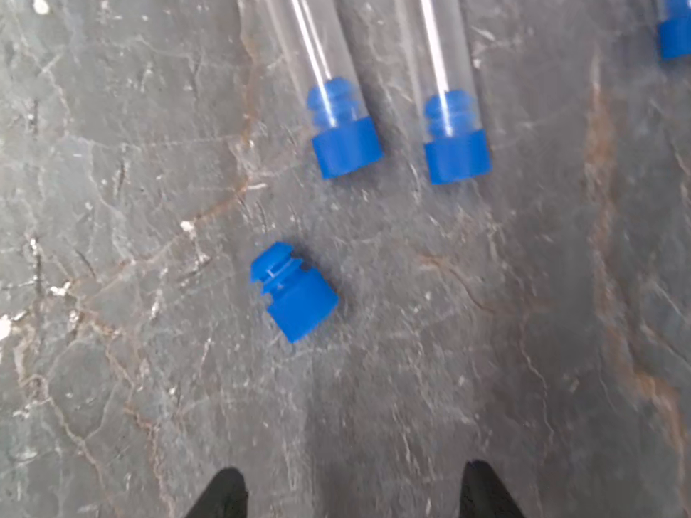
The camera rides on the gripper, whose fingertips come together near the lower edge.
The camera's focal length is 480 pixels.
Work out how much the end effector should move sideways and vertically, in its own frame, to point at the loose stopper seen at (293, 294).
Left: 1.4 cm and up: 2.4 cm.
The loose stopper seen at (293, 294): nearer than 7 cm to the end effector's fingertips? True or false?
True.
